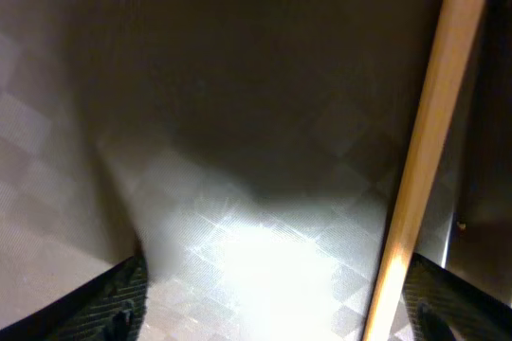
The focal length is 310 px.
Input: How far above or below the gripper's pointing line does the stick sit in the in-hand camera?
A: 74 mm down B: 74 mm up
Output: B
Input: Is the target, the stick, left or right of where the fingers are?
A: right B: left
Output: A
